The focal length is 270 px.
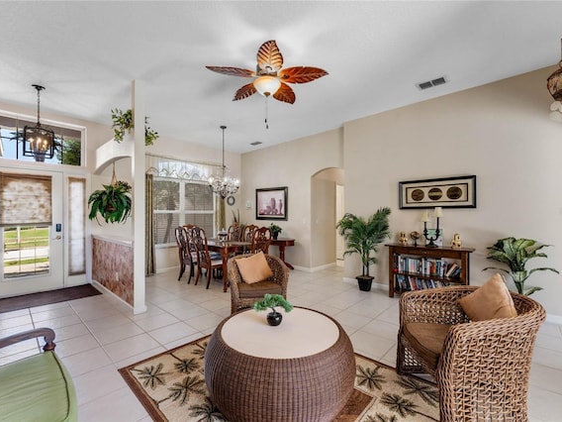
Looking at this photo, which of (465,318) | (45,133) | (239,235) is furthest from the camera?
(239,235)

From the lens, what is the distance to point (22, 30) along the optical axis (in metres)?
2.52

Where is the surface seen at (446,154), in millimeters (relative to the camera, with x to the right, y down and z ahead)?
(2451, -840, 4000)

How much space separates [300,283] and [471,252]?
2744 millimetres

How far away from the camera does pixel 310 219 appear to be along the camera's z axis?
6055 mm

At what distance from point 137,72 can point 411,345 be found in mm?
4030

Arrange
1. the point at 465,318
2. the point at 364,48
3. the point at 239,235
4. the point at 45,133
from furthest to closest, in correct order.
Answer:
the point at 239,235, the point at 45,133, the point at 364,48, the point at 465,318

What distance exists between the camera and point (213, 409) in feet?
5.85

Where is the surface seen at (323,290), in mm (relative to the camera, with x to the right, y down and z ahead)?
(717, 1366, 4598)

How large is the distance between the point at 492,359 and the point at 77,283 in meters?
5.90

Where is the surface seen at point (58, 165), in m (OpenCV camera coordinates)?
(-3.84, -0.77, 4.59)

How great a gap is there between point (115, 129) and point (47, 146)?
125 cm

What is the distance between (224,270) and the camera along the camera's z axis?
181 inches

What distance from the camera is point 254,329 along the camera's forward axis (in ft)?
6.43

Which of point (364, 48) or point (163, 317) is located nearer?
point (364, 48)

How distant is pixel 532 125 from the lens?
334cm

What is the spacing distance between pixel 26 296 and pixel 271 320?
14.9 ft

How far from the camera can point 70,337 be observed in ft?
9.24

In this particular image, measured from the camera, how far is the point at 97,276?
185 inches

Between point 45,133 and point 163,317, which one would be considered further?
point 45,133

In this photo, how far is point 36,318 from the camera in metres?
3.35

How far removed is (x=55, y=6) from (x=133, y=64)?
0.89m

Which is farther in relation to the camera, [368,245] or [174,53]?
[368,245]
